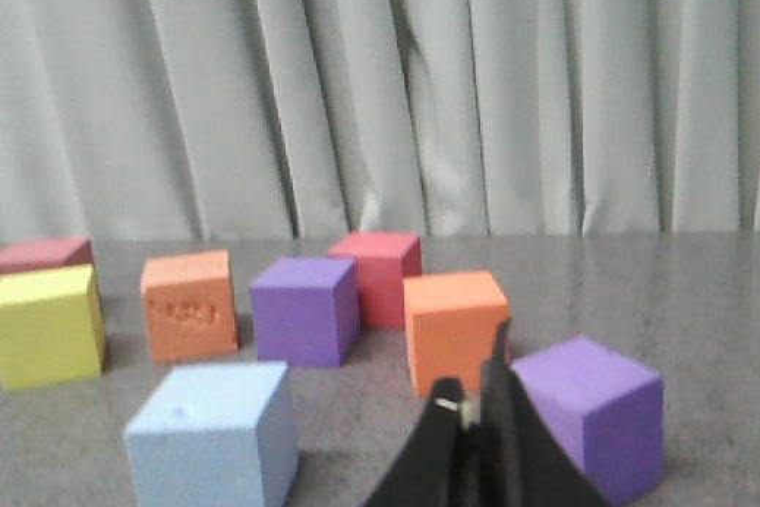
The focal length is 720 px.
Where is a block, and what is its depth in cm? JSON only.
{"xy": [210, 443], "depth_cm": 32.5}
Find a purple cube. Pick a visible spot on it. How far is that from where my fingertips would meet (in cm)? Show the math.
Where the fingertips would meet: at (482, 430), depth: about 11.7 cm
Purple cube: at (596, 399), depth: about 33.3 cm
Ahead = object depth - fingertip depth = 33.3 - 11.7 = 21.6 cm
Right of the fingertips: about 5.8 cm
Down from the fingertips: about 4.5 cm
Straight-line distance = sqrt(ahead^2 + right^2 + down^2) = sqrt(21.6^2 + 5.8^2 + 4.5^2) = 22.8 cm
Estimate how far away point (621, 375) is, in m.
0.353
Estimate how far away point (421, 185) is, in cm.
81.2
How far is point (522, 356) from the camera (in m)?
0.514
